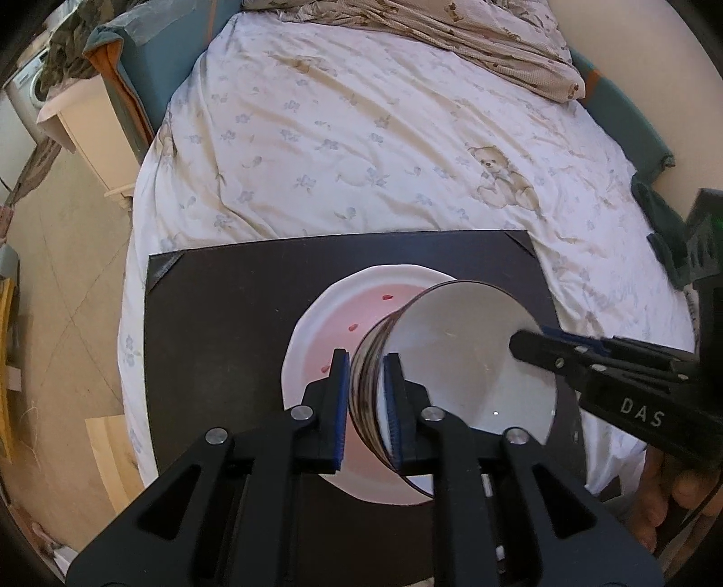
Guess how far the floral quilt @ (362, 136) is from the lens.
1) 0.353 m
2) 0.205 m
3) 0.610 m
1

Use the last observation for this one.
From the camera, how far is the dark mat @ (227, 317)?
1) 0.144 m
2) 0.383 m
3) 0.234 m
3

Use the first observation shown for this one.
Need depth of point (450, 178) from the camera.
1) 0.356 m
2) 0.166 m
1

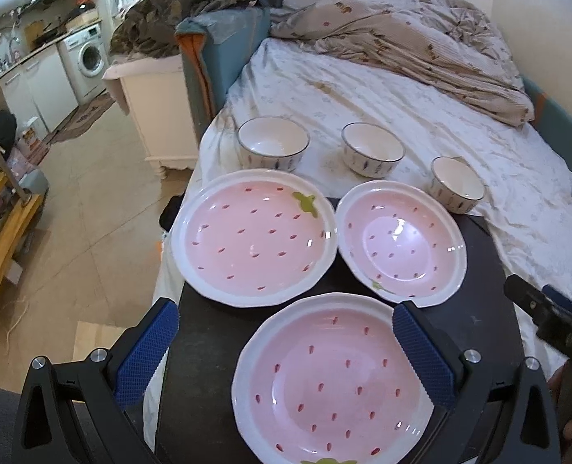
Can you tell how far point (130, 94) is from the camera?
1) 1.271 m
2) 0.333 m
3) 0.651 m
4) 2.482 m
3

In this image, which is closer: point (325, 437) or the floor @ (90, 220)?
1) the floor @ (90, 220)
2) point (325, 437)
2

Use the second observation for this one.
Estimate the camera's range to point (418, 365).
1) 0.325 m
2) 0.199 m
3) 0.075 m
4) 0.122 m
3

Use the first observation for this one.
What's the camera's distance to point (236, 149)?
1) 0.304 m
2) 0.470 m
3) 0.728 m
1

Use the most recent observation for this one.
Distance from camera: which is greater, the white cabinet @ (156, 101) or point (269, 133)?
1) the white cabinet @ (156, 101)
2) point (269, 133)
1

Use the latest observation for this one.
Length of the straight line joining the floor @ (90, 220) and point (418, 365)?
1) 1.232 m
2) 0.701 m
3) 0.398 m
1

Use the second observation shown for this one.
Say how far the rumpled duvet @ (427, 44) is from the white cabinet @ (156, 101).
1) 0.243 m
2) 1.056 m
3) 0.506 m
2

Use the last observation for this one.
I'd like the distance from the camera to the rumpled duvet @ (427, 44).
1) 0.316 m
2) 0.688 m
2

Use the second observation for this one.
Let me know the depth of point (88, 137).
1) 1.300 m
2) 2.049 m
1

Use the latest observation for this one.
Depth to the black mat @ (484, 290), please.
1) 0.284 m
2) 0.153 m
1

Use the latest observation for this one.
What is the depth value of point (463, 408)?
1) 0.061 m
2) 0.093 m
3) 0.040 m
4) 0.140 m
3

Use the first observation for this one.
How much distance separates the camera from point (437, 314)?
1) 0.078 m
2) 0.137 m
2

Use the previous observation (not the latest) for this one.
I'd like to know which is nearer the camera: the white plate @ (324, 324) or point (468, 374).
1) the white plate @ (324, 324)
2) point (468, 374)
2

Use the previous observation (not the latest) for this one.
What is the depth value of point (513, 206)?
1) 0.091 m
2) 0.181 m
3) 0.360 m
3

